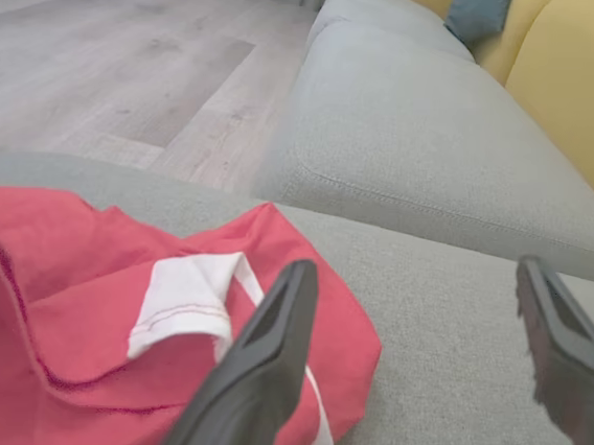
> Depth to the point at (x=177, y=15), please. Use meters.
The camera is 2.434 meters from the point at (x=177, y=15).
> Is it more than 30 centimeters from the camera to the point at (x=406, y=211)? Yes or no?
yes
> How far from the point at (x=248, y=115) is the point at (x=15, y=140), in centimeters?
63.6 centimeters or so.
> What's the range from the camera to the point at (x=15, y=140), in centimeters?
Around 118.7 centimeters.
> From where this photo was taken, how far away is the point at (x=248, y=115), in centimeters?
Roughly 163.1 centimeters from the viewpoint.
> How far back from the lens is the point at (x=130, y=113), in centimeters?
The depth is 143.6 centimeters.
